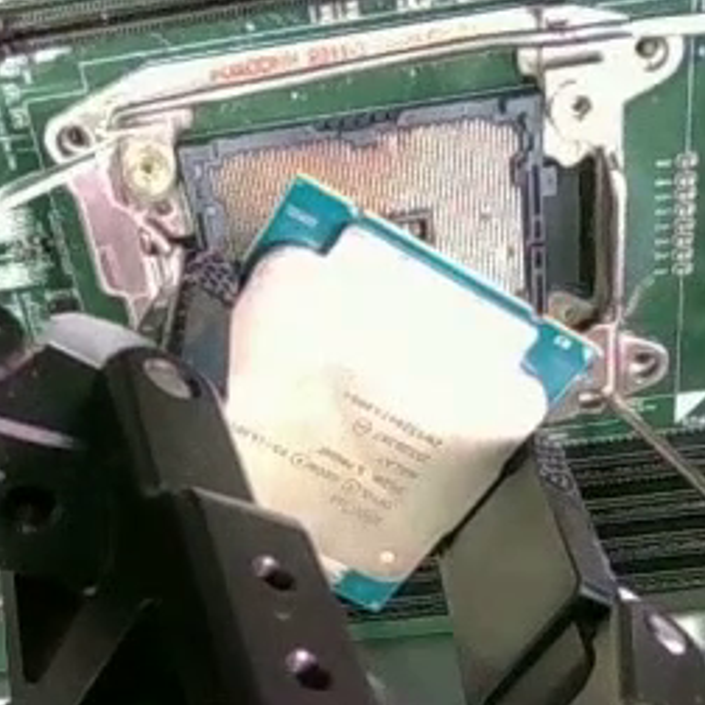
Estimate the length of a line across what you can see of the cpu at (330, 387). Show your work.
Physical span ≈ 4.3 cm
Edge pixels: (229, 328), (494, 485)
Apparent span = √((494 - 229)² + (485 - 328)²) = 308 px
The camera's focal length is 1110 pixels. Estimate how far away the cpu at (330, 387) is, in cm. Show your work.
Depth = focal length · physical span / apparent span = 1110 · 4.3 / 308 = 15.5 cm
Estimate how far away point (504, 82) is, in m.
0.177
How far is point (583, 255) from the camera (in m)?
0.194
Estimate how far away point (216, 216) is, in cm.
18.9
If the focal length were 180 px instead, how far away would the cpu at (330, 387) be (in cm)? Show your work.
Depth = focal length · physical span / apparent span = 180 · 4.3 / 308 = 2.5 cm
